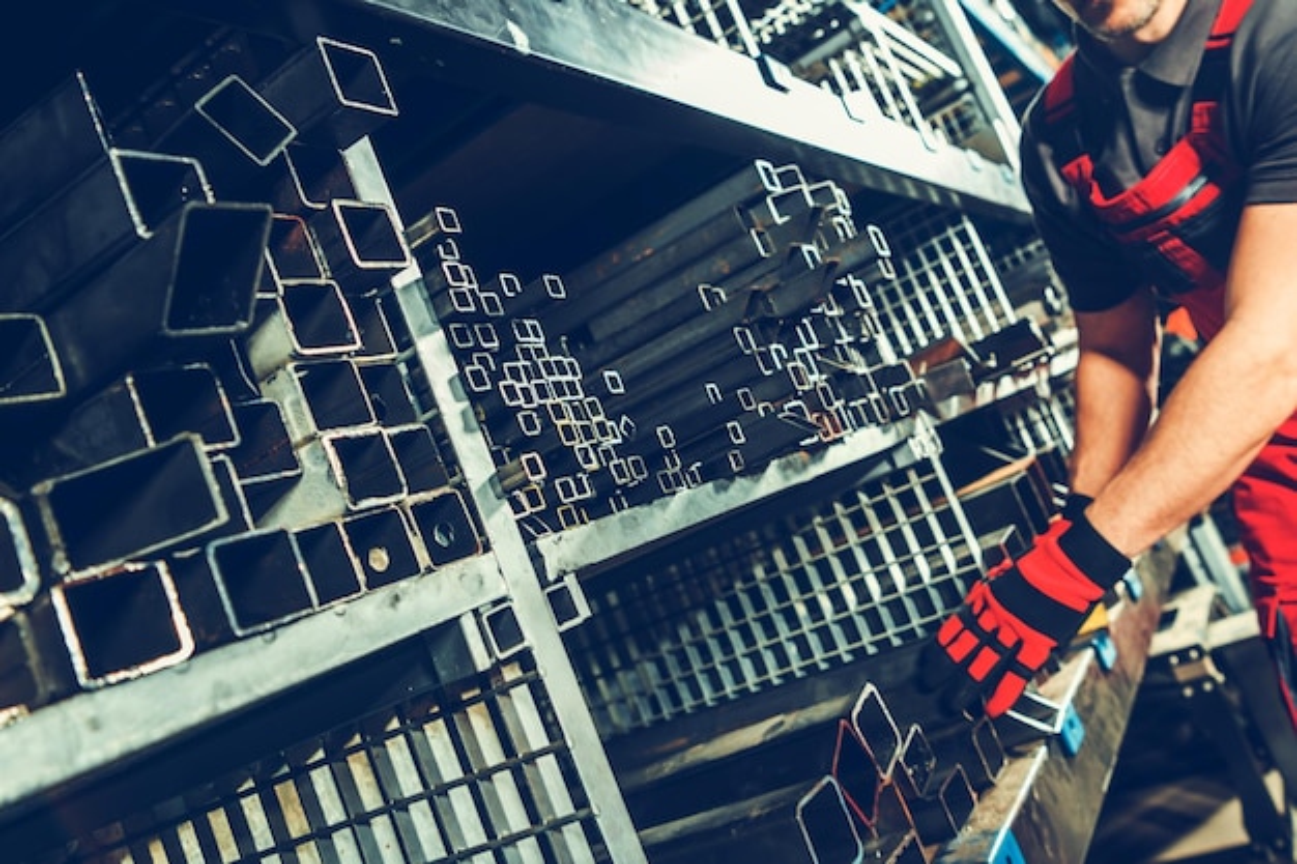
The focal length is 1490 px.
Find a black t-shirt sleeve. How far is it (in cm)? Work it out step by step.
Pixel: (1072, 231)
Endpoints: (1024, 123), (1109, 307)
Size in the image = √((1109 − 1024)² + (307 − 123)²) = 203 px
True size ≈ 24.6 cm
Distance = focal length × true size ÷ size in the image = 1490 × 24.6 ÷ 203 = 180.6 cm
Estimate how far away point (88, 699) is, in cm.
93.3
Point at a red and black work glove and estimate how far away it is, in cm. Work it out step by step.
Pixel: (1020, 616)
Endpoints: (943, 693), (1101, 537)
Size in the image = √((1101 − 943)² + (693 − 537)²) = 222 px
True size ≈ 23.4 cm
Distance = focal length × true size ÷ size in the image = 1490 × 23.4 ÷ 222 = 157.1 cm
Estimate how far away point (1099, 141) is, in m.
1.663
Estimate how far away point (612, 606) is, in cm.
202.1
